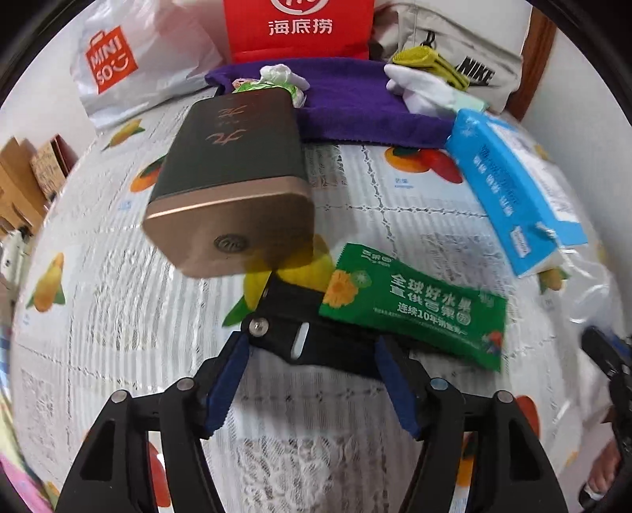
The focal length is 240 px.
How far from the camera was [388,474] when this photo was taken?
0.092 m

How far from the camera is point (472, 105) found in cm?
19.2

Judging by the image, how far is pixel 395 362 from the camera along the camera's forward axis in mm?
87

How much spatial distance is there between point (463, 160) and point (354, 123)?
111 mm

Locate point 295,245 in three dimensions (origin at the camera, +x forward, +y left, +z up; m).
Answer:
(0.122, 0.008, 0.014)

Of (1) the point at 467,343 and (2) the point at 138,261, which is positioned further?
(2) the point at 138,261

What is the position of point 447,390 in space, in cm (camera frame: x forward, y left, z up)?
(6.7, -4.7, -4.0)

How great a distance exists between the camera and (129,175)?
0.185m

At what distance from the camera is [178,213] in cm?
8.7

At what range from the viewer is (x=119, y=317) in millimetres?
123

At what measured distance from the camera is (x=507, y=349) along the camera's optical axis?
12.0cm

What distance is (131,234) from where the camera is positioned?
0.499 ft

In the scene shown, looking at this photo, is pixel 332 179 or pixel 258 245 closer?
pixel 258 245

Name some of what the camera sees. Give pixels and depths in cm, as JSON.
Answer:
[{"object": "silver screw", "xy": [258, 327], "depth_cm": 12.4}, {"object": "yellow flower", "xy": [341, 289], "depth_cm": 12.5}]

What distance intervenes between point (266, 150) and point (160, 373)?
13.2cm

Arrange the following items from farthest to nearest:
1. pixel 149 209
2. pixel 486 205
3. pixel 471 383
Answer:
pixel 486 205 > pixel 471 383 > pixel 149 209

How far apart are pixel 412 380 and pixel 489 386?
0.295 ft

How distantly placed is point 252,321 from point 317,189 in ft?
0.347
